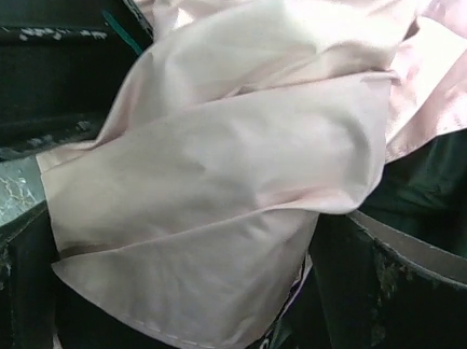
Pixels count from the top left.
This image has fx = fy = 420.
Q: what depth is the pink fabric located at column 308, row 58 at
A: 10.1 centimetres
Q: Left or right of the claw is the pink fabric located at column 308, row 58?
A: Right
